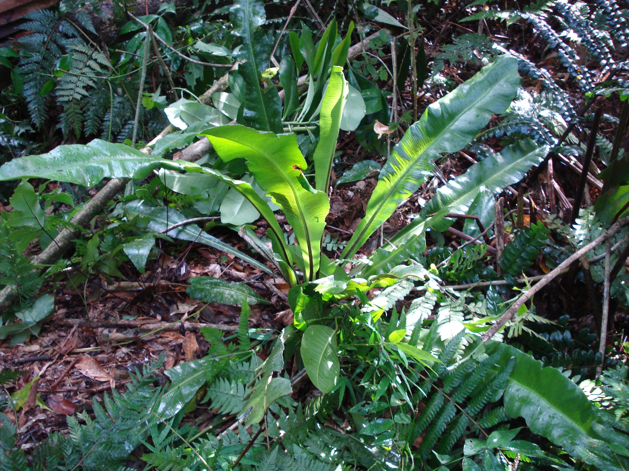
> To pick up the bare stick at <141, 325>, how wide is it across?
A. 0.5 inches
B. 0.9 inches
A
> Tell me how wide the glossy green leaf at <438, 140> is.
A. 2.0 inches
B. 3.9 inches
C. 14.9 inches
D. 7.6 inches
B
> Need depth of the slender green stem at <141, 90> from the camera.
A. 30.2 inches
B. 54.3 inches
B
